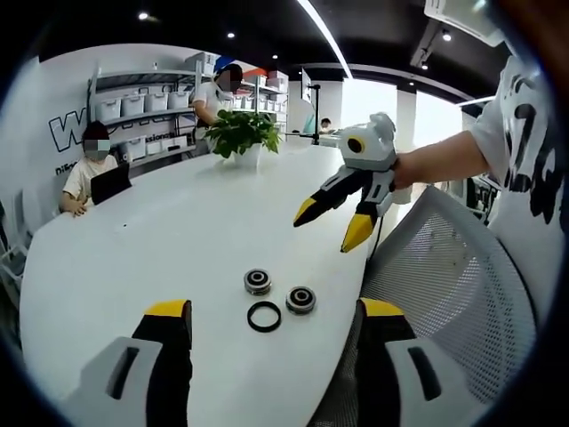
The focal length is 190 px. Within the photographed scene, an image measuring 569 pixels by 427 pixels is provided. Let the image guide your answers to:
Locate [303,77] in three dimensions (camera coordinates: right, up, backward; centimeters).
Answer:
(23.3, 152.7, -164.2)

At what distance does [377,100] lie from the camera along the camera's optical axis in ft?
12.563

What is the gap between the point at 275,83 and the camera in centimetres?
347.9

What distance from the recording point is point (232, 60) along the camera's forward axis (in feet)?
9.082

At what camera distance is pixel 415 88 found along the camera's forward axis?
3173 mm

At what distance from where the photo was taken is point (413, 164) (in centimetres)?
24.8

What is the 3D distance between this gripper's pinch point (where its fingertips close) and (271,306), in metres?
0.149

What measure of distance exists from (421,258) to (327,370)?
0.662 feet

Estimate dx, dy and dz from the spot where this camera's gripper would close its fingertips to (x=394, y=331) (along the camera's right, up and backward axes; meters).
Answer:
(0.049, 0.006, 0.051)

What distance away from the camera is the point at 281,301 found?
259 mm

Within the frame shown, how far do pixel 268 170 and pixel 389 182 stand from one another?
28.78 inches

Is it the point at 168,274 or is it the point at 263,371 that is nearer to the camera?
the point at 263,371

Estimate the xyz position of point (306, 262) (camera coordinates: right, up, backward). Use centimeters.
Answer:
(4.4, -8.3, -33.4)

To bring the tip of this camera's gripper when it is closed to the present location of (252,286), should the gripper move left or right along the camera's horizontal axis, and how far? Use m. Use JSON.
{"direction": "left", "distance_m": 0.047}

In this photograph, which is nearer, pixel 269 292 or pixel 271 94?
pixel 269 292

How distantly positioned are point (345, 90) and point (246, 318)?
18.412 ft

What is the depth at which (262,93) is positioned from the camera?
3620 mm

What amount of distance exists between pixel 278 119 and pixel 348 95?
2.167 m

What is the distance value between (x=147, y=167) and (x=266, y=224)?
2400 mm

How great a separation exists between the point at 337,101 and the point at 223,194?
508.7 cm

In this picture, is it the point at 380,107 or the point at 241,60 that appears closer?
the point at 241,60

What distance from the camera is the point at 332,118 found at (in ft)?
14.726

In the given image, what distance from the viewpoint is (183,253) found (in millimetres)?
341

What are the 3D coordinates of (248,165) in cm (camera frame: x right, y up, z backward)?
(-16.7, 25.9, -89.8)

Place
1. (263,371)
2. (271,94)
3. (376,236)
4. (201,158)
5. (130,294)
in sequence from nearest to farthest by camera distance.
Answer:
(263,371)
(130,294)
(376,236)
(201,158)
(271,94)

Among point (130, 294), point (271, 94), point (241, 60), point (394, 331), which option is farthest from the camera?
point (271, 94)

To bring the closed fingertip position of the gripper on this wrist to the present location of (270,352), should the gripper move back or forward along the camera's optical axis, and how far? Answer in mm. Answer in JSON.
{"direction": "forward", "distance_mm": 70}
